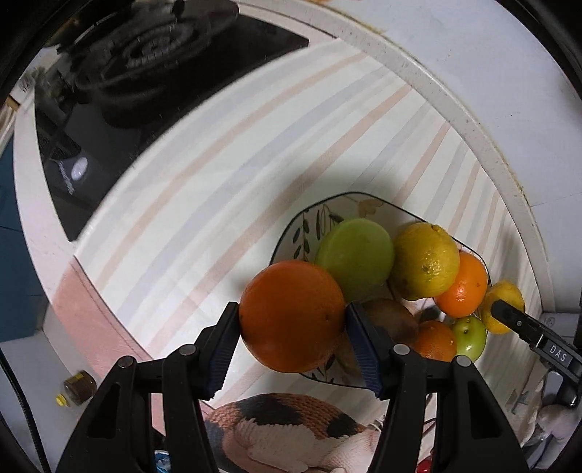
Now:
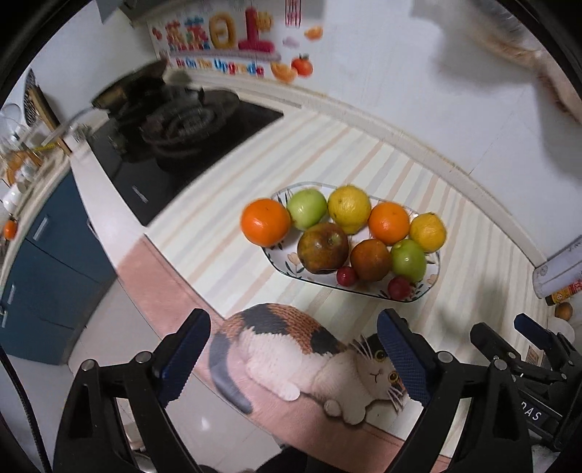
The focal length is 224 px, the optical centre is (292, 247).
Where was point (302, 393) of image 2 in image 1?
[310, 467]
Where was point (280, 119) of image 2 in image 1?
[302, 50]
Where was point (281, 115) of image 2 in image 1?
[304, 43]
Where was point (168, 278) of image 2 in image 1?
[118, 340]
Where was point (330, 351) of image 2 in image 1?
[347, 433]
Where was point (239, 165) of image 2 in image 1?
[225, 123]
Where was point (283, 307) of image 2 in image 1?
[296, 398]
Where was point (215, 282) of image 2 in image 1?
hidden
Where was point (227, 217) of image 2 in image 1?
[199, 238]
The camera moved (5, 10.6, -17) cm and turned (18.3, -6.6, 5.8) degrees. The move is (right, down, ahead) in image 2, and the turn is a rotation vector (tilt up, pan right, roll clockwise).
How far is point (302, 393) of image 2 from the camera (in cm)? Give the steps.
In image 1: (310, 467)
Lens distortion: too large to triangulate
Depth by eye ≈ 24.1 cm
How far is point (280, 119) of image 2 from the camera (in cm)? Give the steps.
In image 1: (302, 50)
Lens distortion: too large to triangulate
Depth by eye ≈ 46.4 cm
